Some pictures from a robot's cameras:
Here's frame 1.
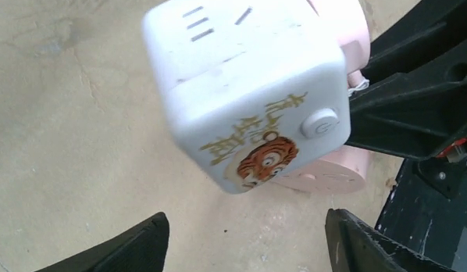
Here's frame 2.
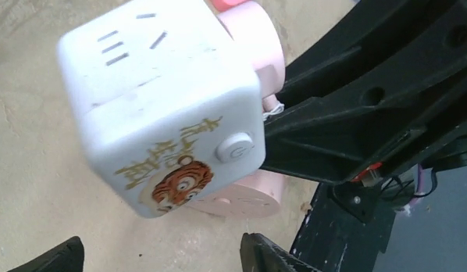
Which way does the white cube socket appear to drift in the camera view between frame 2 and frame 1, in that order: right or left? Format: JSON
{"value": "right"}

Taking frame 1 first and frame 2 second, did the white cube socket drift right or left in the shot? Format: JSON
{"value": "left"}

